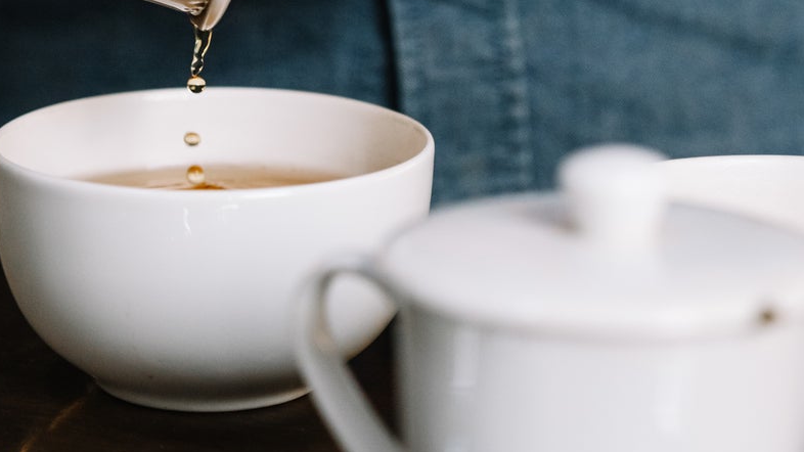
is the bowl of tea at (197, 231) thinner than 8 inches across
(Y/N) Y
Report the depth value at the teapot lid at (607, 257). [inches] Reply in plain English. Close to 18.8 inches.
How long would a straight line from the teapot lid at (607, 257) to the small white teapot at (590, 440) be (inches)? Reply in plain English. It's about 1.1 inches.
